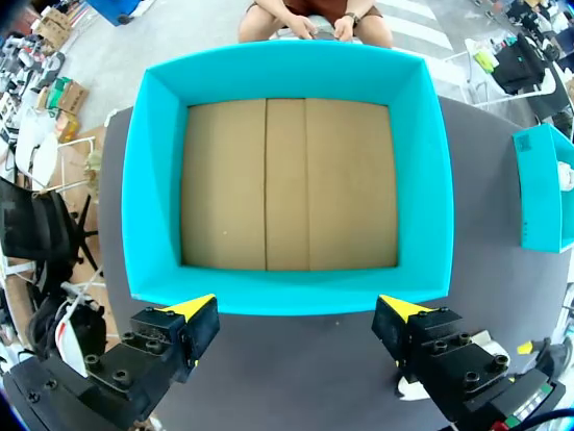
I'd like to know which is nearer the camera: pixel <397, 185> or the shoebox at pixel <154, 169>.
the shoebox at pixel <154, 169>
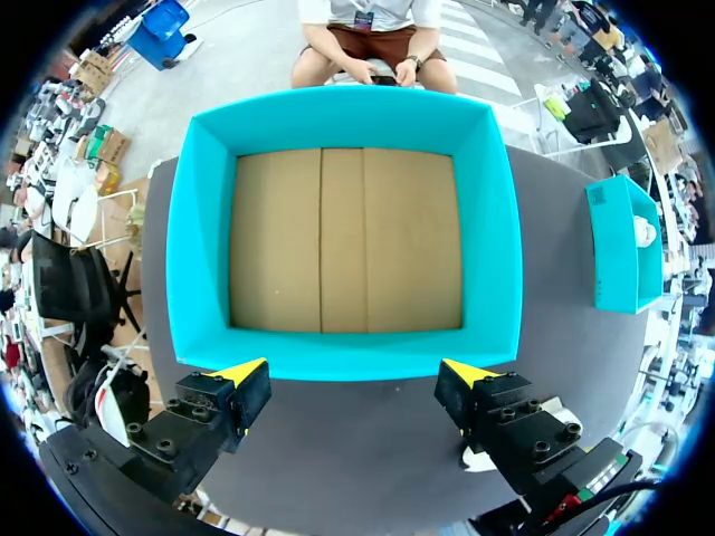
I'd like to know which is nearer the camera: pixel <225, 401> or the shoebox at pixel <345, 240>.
pixel <225, 401>
